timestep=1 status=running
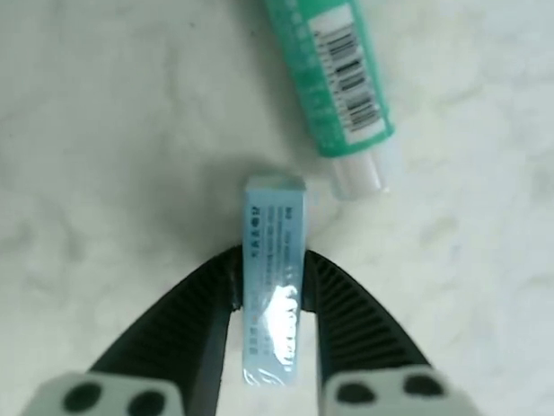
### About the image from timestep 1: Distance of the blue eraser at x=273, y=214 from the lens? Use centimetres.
11.3 centimetres

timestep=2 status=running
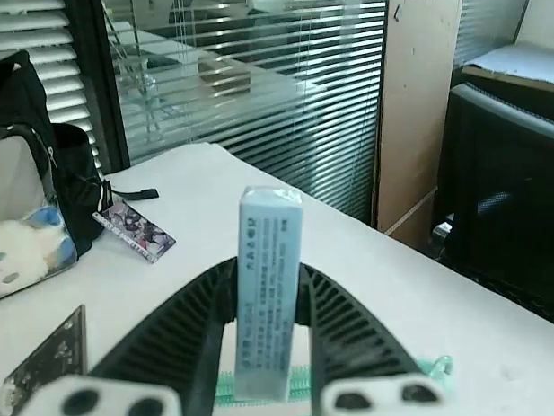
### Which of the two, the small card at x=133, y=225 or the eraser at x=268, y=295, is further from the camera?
the small card

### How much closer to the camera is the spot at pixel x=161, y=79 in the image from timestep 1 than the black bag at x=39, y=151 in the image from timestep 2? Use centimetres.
35.5 centimetres

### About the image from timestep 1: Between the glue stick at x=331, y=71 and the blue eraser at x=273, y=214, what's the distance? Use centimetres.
4.1 centimetres

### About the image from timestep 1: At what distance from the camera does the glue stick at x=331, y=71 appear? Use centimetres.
10.1 centimetres

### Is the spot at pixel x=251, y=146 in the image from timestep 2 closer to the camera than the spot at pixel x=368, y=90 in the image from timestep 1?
no

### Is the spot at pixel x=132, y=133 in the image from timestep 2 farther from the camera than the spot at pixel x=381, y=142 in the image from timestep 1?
yes

